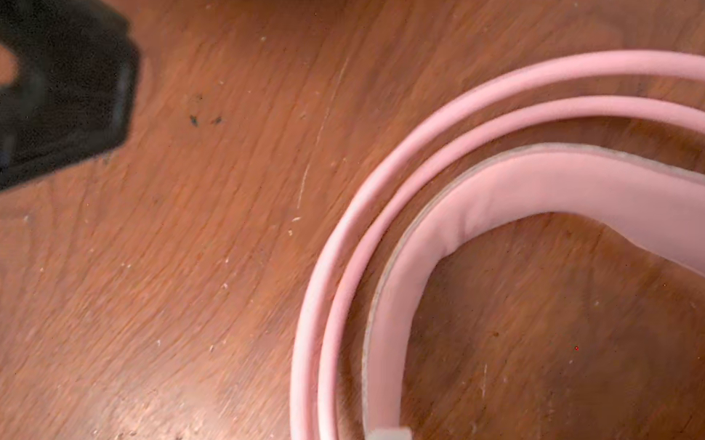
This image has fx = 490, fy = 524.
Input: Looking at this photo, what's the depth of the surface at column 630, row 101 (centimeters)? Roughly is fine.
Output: The camera is 16cm from the surface at column 630, row 101.
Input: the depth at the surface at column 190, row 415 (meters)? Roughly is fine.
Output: The camera is 0.17m from the surface at column 190, row 415.
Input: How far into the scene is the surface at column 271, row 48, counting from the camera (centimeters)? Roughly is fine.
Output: Roughly 18cm from the viewpoint.
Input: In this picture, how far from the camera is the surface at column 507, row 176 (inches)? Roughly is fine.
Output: Looks like 6in.
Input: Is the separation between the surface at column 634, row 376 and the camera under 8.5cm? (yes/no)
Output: No.
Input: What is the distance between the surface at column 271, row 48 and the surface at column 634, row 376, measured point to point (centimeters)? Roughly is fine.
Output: That's roughly 16cm.
